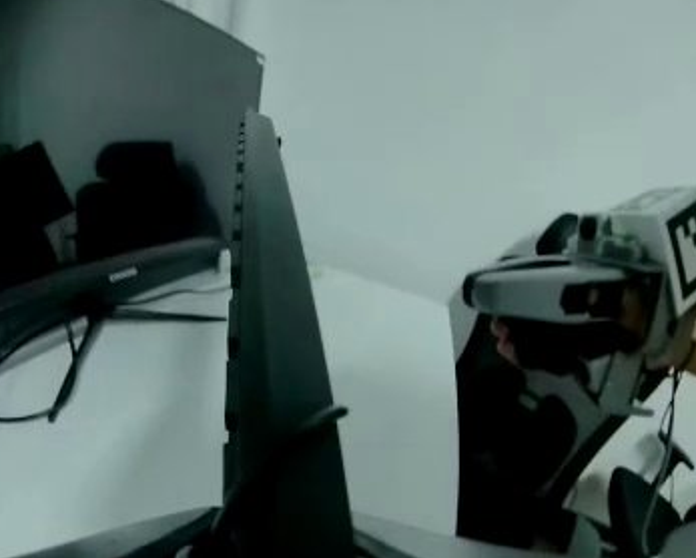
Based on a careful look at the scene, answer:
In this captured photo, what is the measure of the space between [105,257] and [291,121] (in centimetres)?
77.4

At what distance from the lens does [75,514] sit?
126mm

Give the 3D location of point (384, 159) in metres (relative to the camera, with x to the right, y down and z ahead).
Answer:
(0.112, -0.347, 0.915)

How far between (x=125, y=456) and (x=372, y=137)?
0.951m

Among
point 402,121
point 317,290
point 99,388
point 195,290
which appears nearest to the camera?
point 99,388

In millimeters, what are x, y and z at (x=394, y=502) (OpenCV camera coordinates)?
(58, 215, 254)

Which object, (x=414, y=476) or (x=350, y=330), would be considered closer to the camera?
(x=414, y=476)

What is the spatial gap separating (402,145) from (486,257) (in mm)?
402

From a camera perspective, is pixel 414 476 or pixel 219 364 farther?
pixel 219 364

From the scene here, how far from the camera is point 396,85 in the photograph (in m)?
0.848

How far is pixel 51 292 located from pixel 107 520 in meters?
0.254

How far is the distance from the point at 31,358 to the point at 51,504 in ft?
0.812

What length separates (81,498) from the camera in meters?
0.140

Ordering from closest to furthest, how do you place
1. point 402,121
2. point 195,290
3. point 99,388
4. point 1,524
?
point 1,524
point 99,388
point 195,290
point 402,121

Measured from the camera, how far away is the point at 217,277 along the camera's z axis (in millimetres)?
677

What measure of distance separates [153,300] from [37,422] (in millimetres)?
333

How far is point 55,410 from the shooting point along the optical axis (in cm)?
20.1

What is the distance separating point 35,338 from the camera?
0.921 feet

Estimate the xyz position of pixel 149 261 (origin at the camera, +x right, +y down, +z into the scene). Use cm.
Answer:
(-27.9, -3.7, 37.8)

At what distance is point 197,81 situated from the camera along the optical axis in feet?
1.284

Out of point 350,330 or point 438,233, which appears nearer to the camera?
point 350,330

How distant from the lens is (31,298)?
8.19 inches

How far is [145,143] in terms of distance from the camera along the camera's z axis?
0.331 m
